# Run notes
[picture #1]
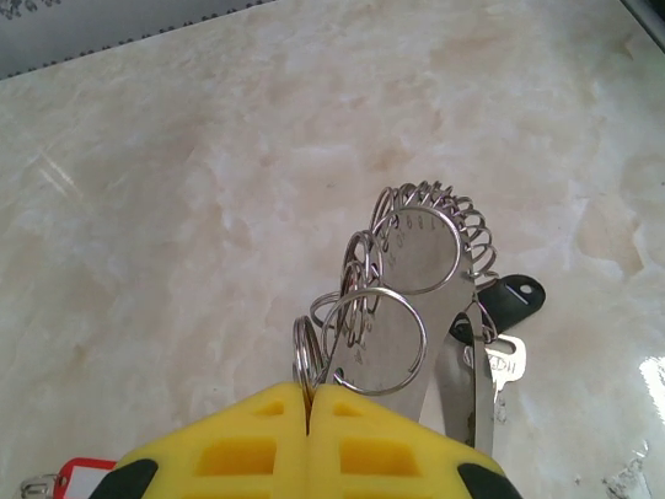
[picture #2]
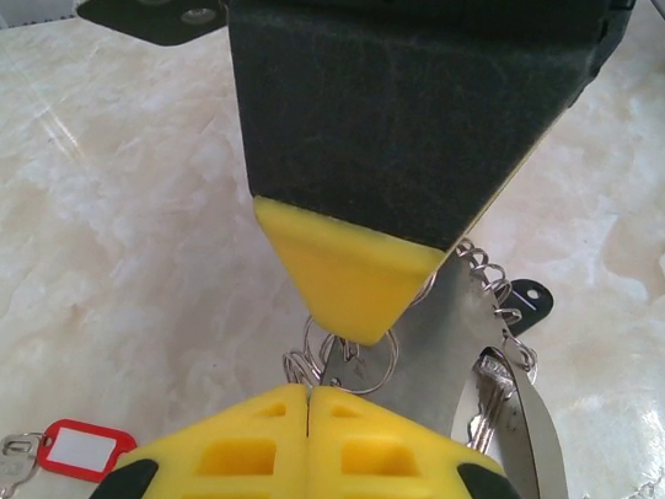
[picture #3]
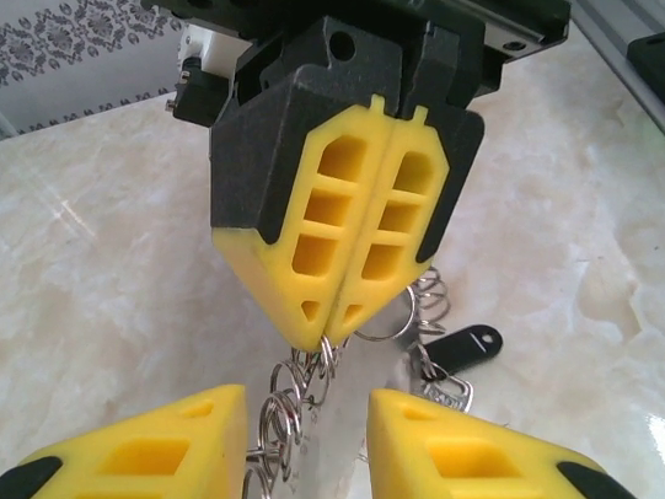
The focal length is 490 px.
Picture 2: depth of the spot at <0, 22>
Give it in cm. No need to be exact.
61 cm
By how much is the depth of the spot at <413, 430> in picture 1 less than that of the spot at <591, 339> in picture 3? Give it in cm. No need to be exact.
17 cm
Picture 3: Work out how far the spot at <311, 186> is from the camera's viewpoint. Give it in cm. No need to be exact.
10 cm
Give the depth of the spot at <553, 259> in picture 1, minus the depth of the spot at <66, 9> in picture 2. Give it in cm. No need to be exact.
-36 cm
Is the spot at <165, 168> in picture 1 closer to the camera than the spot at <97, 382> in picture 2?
nope
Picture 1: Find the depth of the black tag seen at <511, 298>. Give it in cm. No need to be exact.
22 cm
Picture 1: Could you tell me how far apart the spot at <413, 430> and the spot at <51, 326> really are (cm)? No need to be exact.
29 cm
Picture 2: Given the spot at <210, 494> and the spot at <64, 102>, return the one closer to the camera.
the spot at <210, 494>
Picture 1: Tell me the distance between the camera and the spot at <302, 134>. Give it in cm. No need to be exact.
34 cm
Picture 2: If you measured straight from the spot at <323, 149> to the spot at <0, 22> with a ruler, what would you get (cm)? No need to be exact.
75 cm
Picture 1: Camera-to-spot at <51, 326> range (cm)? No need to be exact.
29 cm
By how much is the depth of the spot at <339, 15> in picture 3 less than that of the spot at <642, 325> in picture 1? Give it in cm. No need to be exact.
11 cm
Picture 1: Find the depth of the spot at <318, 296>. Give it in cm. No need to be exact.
25 cm
